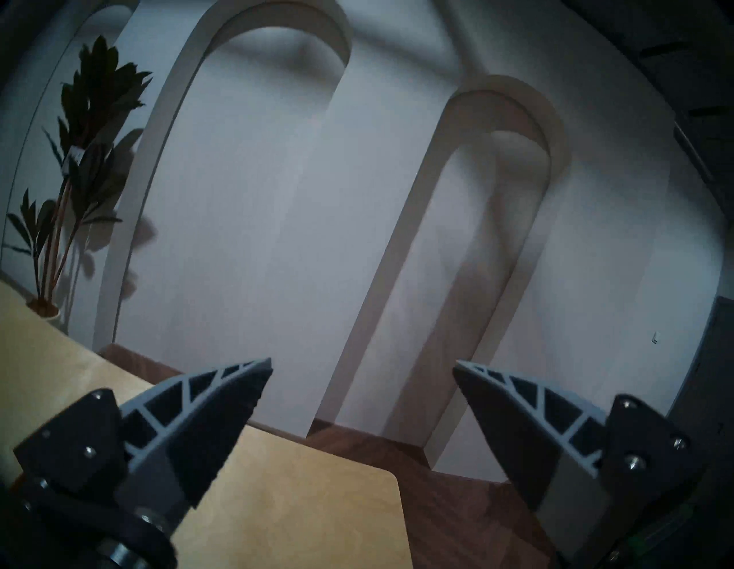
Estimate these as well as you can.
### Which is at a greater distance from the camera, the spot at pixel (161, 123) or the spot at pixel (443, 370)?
spot at pixel (443, 370)

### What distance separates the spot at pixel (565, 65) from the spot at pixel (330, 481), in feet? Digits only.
7.0

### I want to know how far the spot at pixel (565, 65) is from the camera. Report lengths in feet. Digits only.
4.1

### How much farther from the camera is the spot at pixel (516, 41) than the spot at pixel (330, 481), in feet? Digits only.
2.7

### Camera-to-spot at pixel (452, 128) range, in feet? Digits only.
4.8

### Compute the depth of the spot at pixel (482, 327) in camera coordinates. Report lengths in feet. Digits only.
5.4

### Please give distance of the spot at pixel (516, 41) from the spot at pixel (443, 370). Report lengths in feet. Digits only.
6.3

